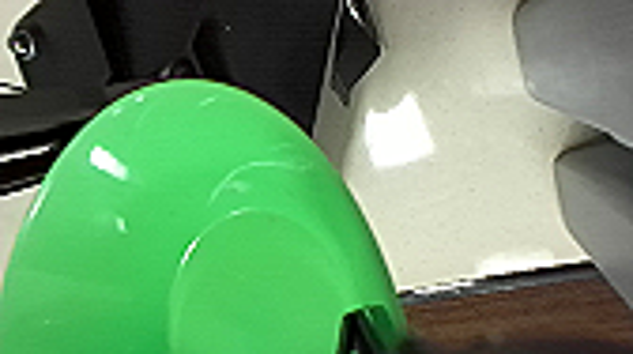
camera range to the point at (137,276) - 189 millimeters
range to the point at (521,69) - 679 millimeters
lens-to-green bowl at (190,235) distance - 191 millimeters
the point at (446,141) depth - 756 millimeters
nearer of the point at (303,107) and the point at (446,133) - the point at (303,107)
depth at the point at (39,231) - 180 millimeters
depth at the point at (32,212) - 178 millimeters
